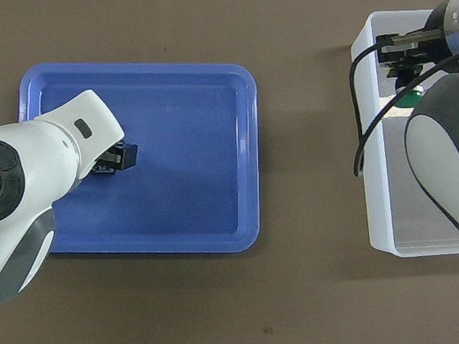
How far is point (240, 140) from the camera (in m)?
0.873
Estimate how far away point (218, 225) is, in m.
0.864
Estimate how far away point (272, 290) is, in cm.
85.7
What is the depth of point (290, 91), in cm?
89.4
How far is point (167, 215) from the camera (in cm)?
86.8
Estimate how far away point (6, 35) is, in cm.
90.0
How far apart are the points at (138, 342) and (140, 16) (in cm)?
47.9
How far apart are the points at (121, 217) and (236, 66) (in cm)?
27.8
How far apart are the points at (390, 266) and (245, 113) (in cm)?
30.1
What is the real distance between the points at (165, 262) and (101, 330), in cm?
13.0
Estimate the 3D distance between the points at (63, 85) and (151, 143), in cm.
15.6
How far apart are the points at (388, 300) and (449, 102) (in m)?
0.529
